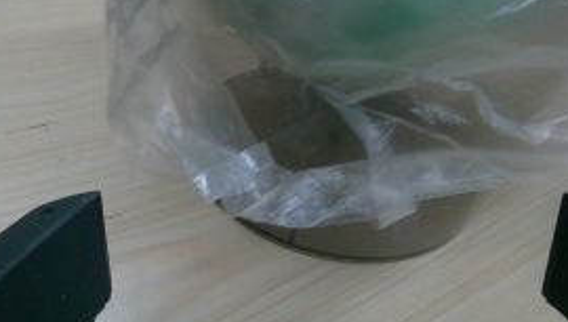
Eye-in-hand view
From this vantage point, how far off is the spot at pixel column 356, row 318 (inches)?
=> 6.2
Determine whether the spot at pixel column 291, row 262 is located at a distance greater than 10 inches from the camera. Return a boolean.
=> False
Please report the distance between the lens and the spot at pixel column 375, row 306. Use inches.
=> 6.4
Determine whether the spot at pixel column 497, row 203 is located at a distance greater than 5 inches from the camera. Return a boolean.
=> True
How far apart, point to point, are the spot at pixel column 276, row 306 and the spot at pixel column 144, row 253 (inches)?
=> 2.0
